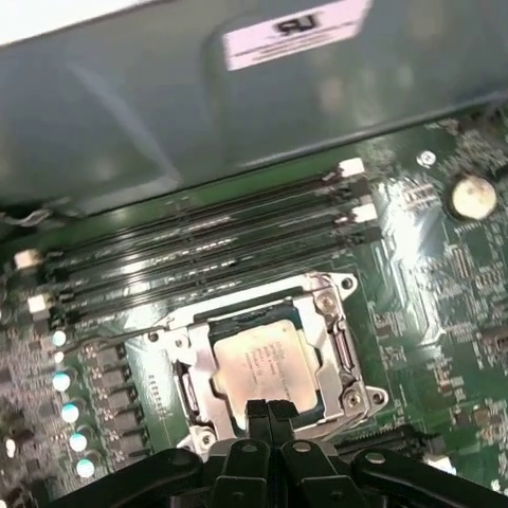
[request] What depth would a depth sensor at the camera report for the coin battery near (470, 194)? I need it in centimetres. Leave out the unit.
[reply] 19.1
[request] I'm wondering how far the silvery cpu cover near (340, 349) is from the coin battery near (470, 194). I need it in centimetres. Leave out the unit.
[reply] 9.3
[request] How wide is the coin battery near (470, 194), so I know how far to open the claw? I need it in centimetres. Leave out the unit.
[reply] 2.3
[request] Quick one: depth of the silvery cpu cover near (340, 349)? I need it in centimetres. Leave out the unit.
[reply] 19.1
